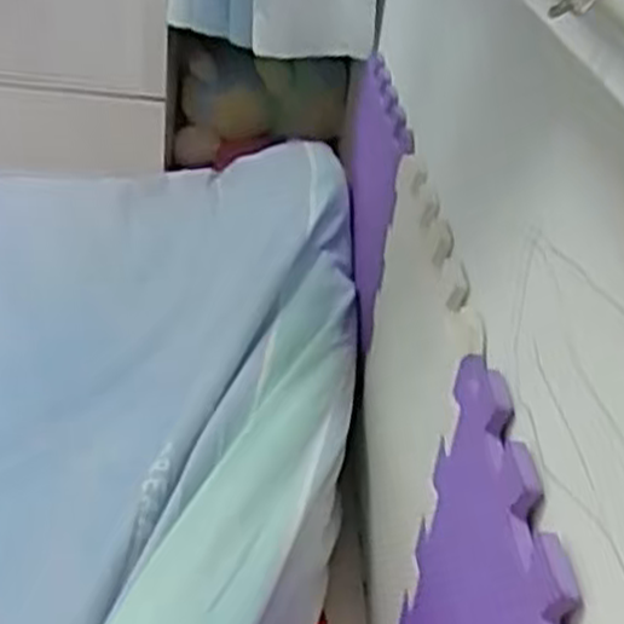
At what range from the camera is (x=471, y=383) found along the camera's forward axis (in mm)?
494

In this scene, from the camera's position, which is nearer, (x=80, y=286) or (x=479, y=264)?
(x=479, y=264)

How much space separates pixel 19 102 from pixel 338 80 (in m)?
0.355

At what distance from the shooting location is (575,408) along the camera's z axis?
380 mm

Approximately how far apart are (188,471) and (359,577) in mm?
196

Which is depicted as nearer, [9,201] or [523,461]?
[523,461]

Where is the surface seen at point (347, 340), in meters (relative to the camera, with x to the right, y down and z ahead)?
(0.030, 0.025, 0.832)

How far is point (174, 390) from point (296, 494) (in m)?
0.238

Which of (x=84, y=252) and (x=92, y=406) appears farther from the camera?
(x=84, y=252)

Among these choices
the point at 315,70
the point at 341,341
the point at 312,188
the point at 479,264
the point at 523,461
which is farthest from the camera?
the point at 315,70

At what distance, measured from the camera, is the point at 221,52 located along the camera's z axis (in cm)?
108.8

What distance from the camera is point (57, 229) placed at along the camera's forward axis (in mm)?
1076

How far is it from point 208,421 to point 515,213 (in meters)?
0.325

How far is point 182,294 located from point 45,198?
0.179 meters

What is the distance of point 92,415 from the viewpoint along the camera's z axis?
2.728 feet

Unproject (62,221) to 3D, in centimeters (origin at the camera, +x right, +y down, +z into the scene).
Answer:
(-27.0, -9.6, 106.0)

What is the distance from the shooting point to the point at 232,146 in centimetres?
127.5

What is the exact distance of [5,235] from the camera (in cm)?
106.3

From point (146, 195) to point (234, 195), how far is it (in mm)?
106

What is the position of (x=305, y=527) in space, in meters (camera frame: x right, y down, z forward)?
(-0.004, 0.140, 0.621)

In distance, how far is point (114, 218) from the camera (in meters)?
1.088

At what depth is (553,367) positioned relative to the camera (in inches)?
16.06

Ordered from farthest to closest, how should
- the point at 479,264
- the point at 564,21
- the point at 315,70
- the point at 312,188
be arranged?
1. the point at 315,70
2. the point at 312,188
3. the point at 479,264
4. the point at 564,21
